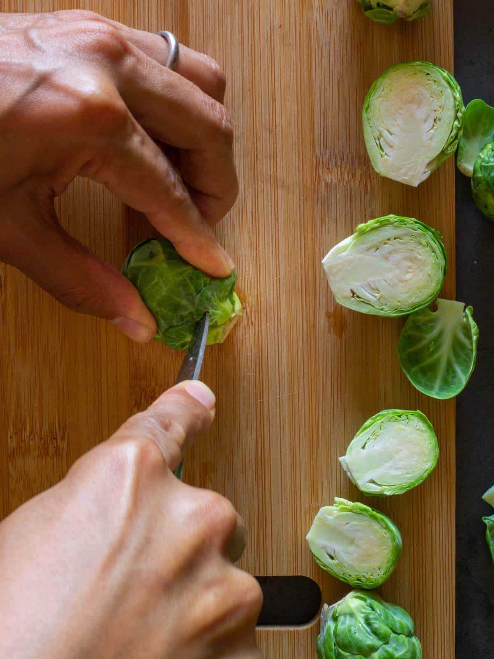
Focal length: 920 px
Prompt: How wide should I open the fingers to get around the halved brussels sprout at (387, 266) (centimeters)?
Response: 4.1 centimeters

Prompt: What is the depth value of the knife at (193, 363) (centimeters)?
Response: 36.4 centimeters

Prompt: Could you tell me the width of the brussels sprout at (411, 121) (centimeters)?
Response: 4.1 centimeters

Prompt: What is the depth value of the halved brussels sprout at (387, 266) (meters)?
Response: 0.385 meters

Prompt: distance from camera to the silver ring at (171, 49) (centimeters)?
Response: 35.8 centimeters

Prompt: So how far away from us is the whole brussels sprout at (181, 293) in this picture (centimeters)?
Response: 36.8 centimeters

